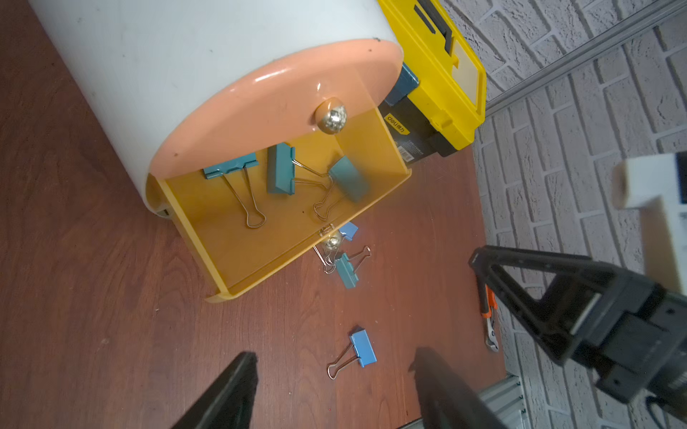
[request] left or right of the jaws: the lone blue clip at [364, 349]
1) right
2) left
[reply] 1)
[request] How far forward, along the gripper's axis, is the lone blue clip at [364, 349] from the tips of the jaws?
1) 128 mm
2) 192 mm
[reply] 2)
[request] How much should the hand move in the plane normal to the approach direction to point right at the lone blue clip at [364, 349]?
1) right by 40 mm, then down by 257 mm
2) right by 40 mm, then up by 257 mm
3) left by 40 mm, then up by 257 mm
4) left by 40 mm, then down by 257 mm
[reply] 1)
